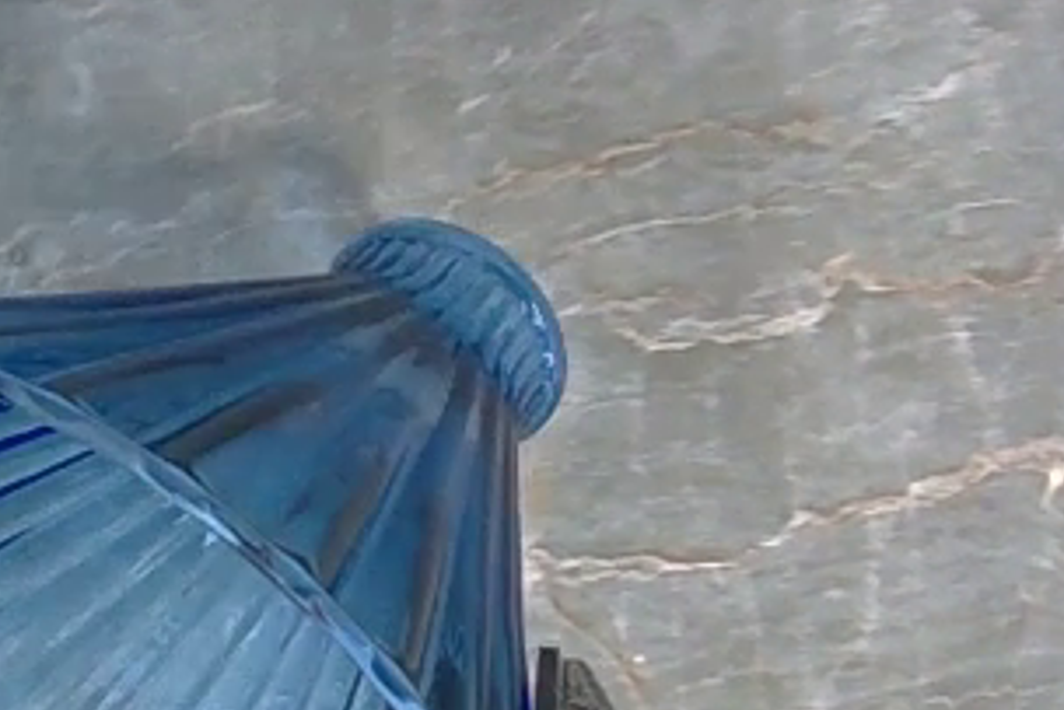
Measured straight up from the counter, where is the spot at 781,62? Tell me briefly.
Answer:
Its height is 0.0 inches.
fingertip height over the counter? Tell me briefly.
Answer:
The drop is 3.6 inches.
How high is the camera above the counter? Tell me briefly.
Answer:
The camera is at 8.6 inches.
